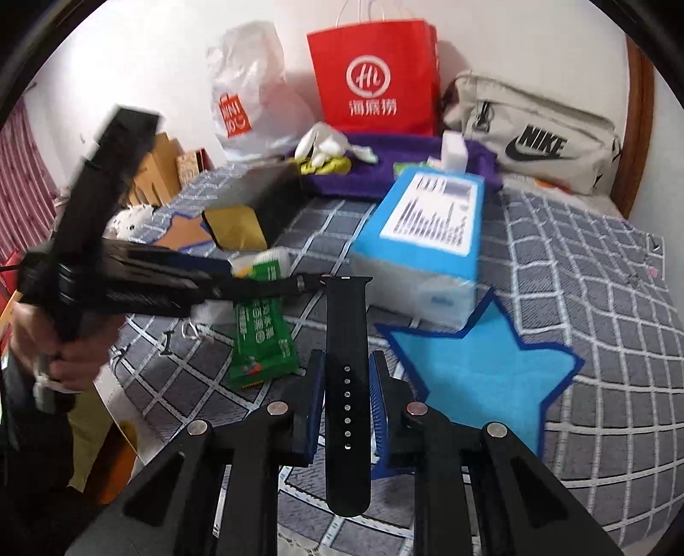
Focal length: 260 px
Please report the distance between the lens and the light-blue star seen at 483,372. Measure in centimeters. 15.9 centimeters
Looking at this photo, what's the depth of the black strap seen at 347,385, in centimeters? 11.4 centimeters
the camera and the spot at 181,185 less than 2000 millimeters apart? Yes
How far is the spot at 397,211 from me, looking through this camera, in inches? 8.0 inches
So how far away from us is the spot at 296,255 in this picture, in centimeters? 27.2 centimeters
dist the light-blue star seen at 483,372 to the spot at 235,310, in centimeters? 20.7 centimeters
